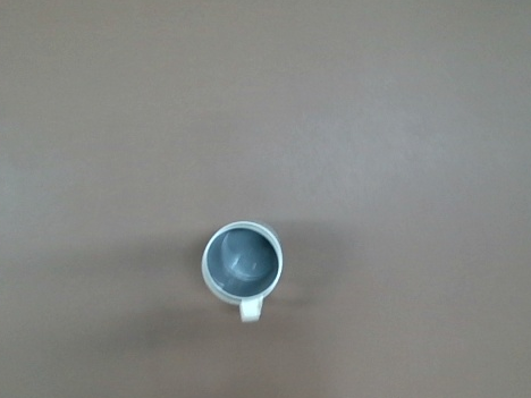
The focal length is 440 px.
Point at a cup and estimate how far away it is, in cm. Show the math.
Location: (242, 255)
Opposite edges: (223, 299), (262, 224)
Apparent span = √((262 - 223)² + (299 - 224)²) = 85 px
Physical span ≈ 9.4 cm
Depth = focal length × physical span / apparent span = 440 × 9.4 / 85 = 48.7 cm
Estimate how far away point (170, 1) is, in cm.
51.0
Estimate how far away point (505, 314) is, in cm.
54.3
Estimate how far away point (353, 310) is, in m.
0.549
